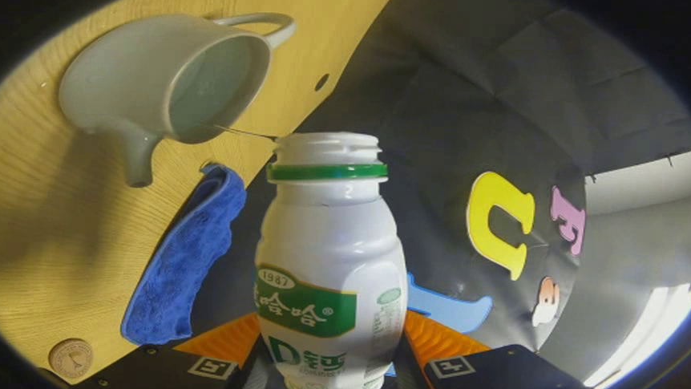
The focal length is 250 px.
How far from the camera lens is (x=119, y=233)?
113mm

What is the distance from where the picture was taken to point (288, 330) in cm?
7.6

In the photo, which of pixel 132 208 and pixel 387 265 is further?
pixel 132 208

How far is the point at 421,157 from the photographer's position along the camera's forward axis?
596 millimetres

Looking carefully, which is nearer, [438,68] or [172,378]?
[172,378]

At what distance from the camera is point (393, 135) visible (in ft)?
1.95

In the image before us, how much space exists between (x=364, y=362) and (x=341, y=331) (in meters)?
0.03

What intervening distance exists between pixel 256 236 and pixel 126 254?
0.955 ft

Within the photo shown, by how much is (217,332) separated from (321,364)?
0.182ft

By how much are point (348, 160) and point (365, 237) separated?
0.097ft

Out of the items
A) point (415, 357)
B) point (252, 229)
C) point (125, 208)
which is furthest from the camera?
point (252, 229)

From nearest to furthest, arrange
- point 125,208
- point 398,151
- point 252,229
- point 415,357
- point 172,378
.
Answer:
point 172,378 → point 415,357 → point 125,208 → point 252,229 → point 398,151

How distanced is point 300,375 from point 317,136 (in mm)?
117

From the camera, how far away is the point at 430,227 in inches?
21.75

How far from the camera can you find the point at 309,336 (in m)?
0.07

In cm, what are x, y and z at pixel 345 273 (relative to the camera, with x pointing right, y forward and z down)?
(0.0, 7.2, 2.7)

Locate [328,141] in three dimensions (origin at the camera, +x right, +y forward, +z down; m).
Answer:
(-0.005, 0.079, -0.020)

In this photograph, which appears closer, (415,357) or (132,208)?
(415,357)

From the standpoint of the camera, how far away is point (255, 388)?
6.3cm

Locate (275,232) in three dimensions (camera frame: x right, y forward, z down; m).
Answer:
(-0.023, 0.079, 0.014)

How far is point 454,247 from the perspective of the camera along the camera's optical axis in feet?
1.82

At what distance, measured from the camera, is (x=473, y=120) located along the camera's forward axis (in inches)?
22.65
